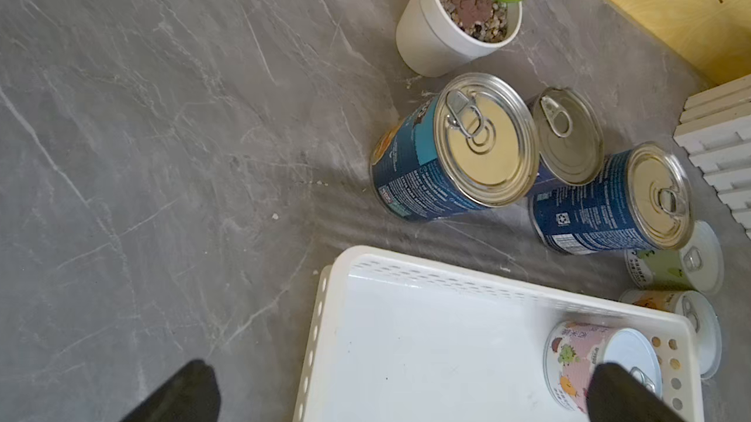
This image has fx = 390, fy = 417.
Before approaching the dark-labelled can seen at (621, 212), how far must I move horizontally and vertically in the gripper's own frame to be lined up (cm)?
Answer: It's 18.0 cm right and 8.7 cm down.
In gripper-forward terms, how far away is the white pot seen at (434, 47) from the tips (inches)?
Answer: Close to 10.7 in.
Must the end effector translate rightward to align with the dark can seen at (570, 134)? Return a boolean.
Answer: true
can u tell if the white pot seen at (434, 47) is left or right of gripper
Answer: That's right.
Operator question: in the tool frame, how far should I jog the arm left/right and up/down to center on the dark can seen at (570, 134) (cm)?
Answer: You'd move 13.4 cm right and 3.0 cm down.
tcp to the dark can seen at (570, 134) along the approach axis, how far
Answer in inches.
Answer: Something like 8.4 in.
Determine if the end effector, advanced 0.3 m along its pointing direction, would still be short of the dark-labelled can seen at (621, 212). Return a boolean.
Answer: false
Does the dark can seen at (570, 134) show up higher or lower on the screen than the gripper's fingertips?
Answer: The dark can seen at (570, 134) is higher in the camera image.
